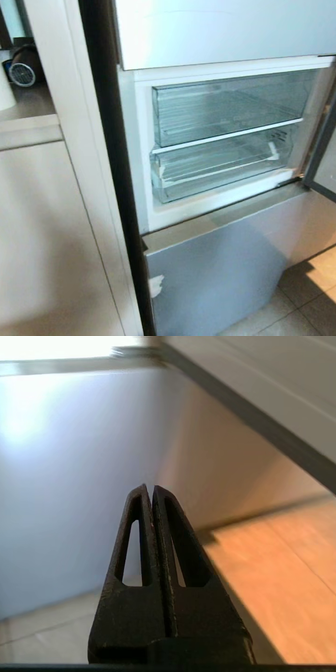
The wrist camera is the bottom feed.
Q1. the camera and the tan floor tiles near [292, 578] more than 3 m apart? Write 1 for yes and 0 for no.
A1. 0

Q2. What's the camera depth reading for pixel [97, 559]?
A2. 0.94 m.

Q3. the depth at pixel [252, 474]?
A3. Roughly 1.19 m from the viewpoint.

Q4. Need to know if pixel [299, 610] is further from the camera than pixel [294, 491]. Write 1 for yes and 0 for no.
A4. 0

